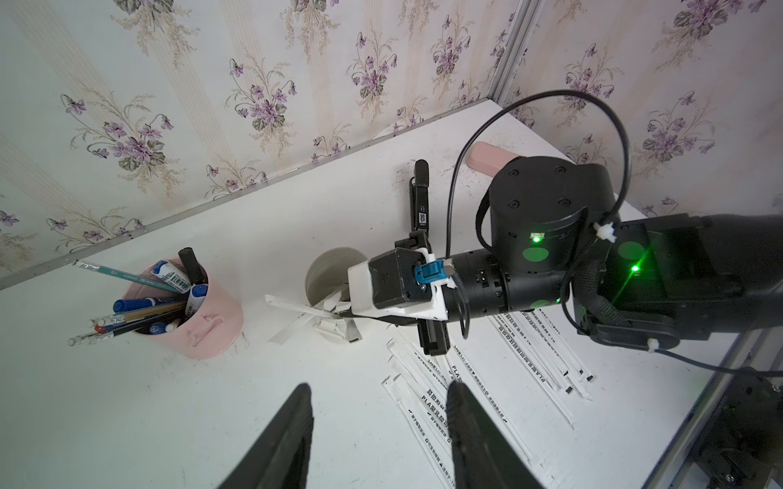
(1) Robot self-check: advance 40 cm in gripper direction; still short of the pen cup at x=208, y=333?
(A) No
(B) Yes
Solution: A
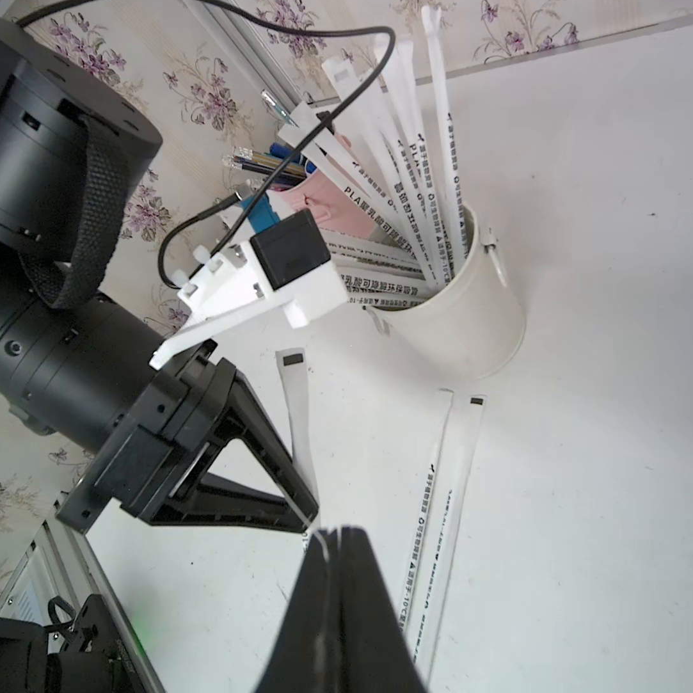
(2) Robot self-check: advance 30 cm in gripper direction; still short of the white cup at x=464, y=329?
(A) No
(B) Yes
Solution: A
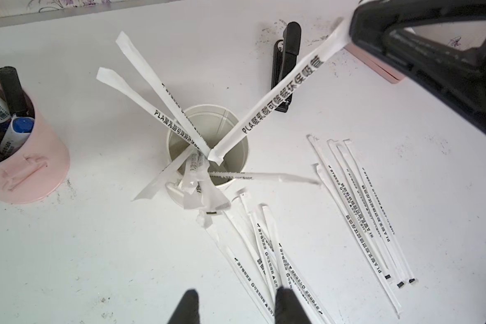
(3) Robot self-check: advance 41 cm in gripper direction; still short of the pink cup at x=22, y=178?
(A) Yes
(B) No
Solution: B
